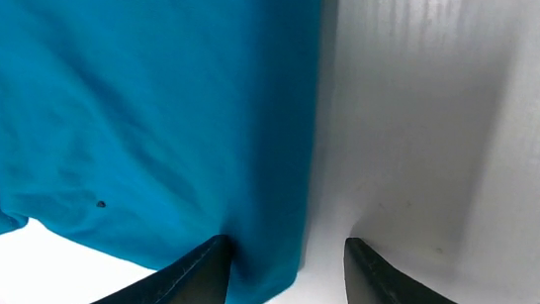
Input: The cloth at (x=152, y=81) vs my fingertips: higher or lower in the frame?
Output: higher
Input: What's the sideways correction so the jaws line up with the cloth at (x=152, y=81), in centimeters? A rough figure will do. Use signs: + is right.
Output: -4
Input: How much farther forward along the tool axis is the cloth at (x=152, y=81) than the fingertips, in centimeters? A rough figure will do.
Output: 3
